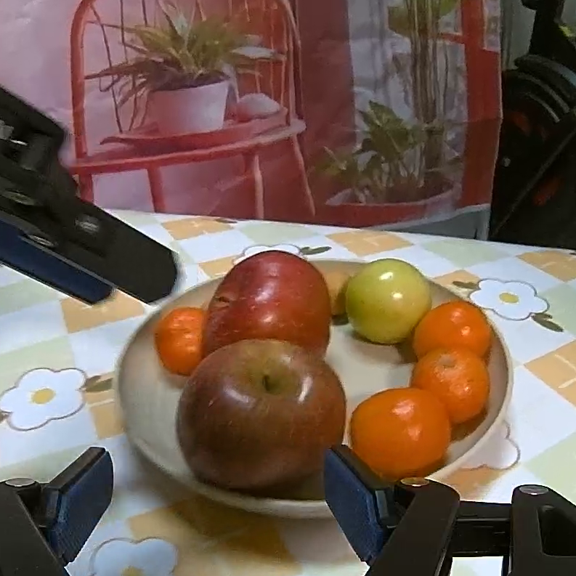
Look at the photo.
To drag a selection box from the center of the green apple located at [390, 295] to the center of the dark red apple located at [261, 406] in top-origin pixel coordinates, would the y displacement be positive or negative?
positive
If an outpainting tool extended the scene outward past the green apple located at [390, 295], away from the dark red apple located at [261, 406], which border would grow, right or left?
right
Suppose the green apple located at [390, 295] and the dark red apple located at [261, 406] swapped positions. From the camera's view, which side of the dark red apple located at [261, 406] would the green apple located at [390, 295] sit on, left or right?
left
